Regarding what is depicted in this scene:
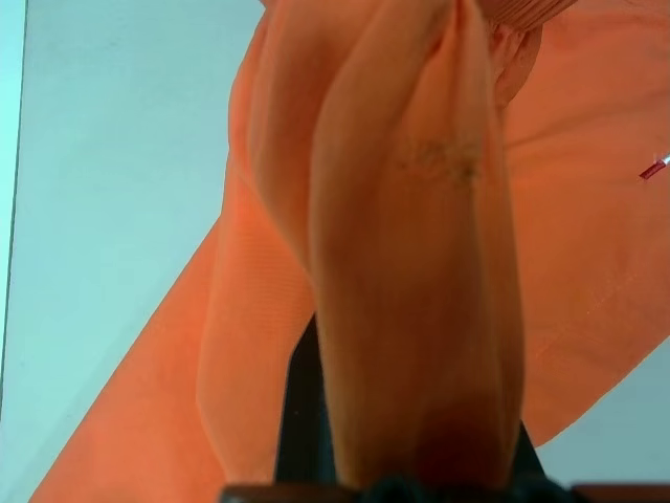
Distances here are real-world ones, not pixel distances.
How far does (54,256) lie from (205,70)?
5.81 inches

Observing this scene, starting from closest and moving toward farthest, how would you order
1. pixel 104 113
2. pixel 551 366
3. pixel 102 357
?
pixel 551 366
pixel 102 357
pixel 104 113

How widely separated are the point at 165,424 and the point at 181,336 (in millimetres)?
30

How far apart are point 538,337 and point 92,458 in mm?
161

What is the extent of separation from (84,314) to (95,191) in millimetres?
78

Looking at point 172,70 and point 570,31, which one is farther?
point 172,70

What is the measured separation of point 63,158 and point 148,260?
0.107 metres

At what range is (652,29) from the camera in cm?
16.4

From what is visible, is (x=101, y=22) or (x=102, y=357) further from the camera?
(x=101, y=22)

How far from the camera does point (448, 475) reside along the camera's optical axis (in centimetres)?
7.2

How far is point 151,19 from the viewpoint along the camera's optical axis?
0.299 m

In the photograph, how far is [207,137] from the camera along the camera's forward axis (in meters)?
0.246

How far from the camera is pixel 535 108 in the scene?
0.158 metres

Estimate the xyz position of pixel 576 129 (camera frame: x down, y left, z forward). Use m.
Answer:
(-0.048, -0.094, 0.155)

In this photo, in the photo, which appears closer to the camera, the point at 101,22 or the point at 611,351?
the point at 611,351

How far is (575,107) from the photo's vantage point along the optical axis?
15.7 centimetres

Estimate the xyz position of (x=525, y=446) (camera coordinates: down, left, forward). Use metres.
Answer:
(0.035, -0.036, 0.075)

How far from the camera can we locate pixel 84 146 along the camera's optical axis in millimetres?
264

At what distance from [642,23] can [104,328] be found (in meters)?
0.283

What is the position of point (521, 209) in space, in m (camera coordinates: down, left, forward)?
(-0.017, -0.068, 0.147)

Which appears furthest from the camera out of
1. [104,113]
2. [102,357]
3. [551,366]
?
[104,113]

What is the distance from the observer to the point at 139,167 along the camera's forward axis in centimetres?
24.9

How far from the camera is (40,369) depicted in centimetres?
21.3
